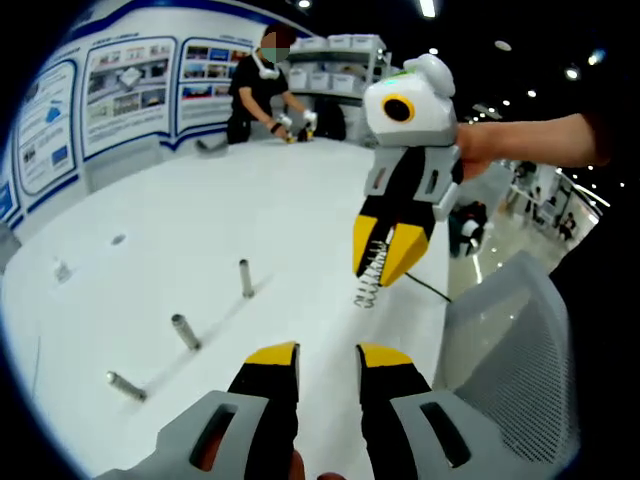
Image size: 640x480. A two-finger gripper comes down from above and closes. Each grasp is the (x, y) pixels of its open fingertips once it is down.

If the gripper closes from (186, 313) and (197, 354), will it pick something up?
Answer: Yes

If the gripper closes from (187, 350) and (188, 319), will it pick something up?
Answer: Yes

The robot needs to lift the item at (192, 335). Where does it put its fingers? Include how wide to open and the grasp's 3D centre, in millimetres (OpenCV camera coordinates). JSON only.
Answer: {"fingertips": [[170, 345], [203, 322]], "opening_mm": 48, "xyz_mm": [-144, 94, 176]}

